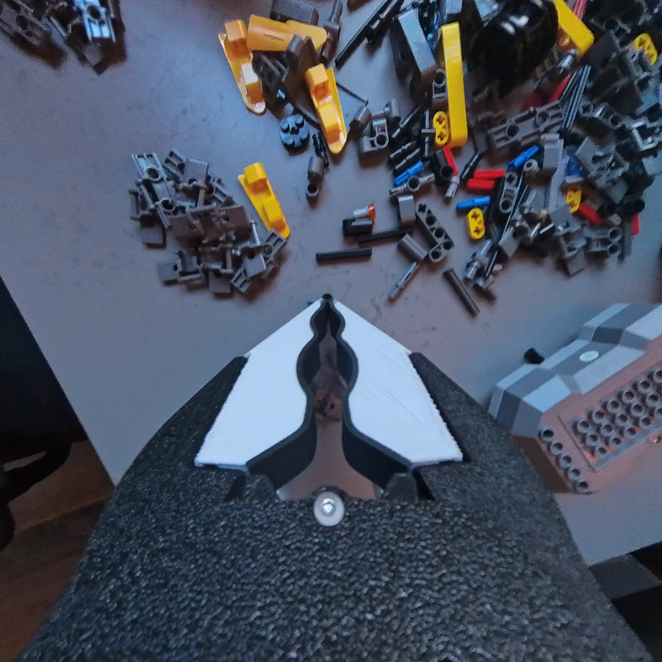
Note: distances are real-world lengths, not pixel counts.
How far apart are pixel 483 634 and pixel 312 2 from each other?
235 millimetres

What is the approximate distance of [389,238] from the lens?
157 mm

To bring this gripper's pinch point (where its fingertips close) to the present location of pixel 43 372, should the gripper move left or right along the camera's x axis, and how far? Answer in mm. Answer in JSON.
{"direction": "left", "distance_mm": 249}

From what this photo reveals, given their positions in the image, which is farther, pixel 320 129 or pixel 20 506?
pixel 20 506

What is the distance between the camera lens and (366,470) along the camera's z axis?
0.239 ft

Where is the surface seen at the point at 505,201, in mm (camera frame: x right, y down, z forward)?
(93, -69, 148)

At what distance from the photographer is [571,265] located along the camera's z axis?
156mm

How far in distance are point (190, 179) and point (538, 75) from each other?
0.601ft

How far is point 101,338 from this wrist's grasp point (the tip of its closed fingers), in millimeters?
135

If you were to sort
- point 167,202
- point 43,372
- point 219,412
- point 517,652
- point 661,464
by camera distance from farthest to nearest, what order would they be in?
point 43,372, point 661,464, point 167,202, point 219,412, point 517,652

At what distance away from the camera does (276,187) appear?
0.153 metres

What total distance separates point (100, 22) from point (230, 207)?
10.9 cm

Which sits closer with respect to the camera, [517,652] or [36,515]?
[517,652]

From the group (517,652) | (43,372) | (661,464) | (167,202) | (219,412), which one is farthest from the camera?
(43,372)

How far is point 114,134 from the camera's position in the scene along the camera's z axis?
0.488 ft

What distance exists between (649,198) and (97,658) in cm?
26.5

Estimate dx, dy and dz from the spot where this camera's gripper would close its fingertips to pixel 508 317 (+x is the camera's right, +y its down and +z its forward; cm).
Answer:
(10.4, 0.6, 1.0)

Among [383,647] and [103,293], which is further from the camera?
[103,293]

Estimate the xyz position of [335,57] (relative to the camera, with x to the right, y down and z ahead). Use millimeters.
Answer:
(3, -142, 145)

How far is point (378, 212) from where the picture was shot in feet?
0.509

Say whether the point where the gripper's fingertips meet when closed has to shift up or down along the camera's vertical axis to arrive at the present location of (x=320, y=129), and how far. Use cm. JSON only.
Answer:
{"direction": "up", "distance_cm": 9.4}

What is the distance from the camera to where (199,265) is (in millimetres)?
152

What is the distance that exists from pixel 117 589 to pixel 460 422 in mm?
75

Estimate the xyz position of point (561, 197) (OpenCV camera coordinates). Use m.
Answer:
(0.125, -0.072, 0.150)

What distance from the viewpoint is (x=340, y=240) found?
0.157m

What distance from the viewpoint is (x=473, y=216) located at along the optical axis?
0.509ft

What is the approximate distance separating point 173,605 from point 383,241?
15.7 centimetres
